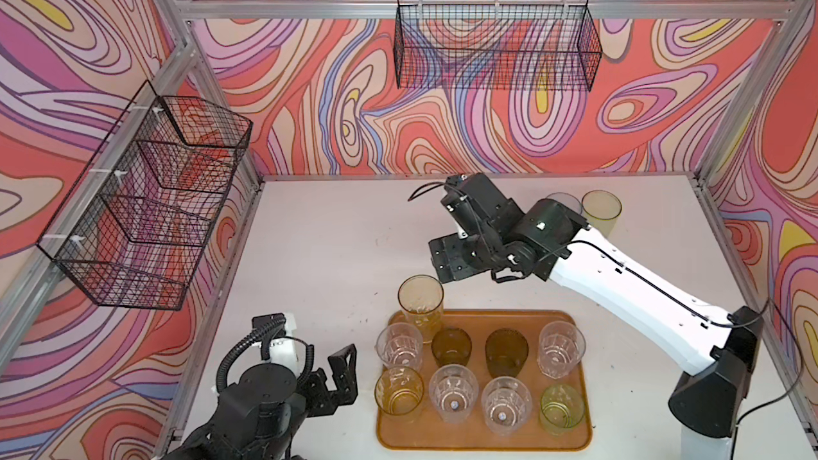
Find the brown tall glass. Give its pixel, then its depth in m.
(506, 349), 0.856 m
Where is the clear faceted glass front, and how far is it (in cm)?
(453, 389), 87.0 cm
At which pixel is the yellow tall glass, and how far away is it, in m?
(419, 295), 0.841 m
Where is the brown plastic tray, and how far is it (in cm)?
(502, 394), 82.3 cm
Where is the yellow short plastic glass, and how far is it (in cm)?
(399, 390), 87.0 cm
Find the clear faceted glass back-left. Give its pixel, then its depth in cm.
(401, 345), 91.2 cm
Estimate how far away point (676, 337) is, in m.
0.472
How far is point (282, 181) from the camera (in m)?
1.263
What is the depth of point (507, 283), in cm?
60.7
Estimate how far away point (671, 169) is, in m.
1.276
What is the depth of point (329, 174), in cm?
126.0
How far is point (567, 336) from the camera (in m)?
0.890
